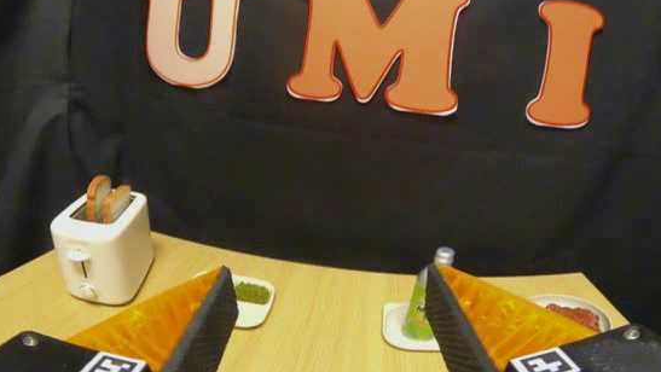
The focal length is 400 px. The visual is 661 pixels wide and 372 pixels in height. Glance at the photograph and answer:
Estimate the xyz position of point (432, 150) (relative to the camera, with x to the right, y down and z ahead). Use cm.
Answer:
(22.0, -8.4, 83.9)

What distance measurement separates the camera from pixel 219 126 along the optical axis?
923 mm

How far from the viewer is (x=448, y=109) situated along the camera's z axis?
0.799 meters

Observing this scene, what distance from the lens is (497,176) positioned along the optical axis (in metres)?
0.833

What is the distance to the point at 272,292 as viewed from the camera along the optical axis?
0.687 metres

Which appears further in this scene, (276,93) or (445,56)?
(276,93)

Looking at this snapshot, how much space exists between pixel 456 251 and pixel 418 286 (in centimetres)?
35.4

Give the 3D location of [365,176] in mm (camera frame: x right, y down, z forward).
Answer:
(78, -22, 889)

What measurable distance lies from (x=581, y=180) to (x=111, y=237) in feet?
3.136

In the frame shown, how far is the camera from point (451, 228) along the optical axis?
0.895m

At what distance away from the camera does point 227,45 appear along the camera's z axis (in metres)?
0.844

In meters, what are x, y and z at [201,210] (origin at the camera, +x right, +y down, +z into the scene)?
(-0.342, 0.086, 1.023)

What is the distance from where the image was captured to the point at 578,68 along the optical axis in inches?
28.13

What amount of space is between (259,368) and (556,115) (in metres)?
0.797

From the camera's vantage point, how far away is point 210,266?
2.573 ft

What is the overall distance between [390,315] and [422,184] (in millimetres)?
356

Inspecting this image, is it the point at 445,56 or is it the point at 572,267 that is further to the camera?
the point at 572,267

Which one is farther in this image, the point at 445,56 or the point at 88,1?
the point at 88,1

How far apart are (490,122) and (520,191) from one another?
0.655 feet

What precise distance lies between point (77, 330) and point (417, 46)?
0.880 metres

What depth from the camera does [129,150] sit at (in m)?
1.022
